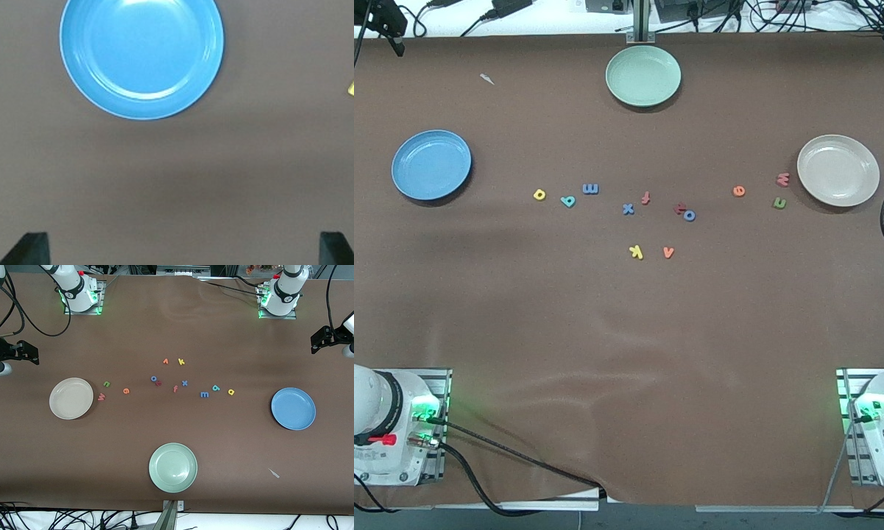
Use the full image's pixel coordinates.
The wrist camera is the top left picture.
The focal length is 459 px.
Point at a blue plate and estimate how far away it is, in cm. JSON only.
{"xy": [142, 39], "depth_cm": 56.9}
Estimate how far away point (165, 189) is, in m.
0.600
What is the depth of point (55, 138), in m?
0.591
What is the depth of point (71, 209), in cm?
60.3
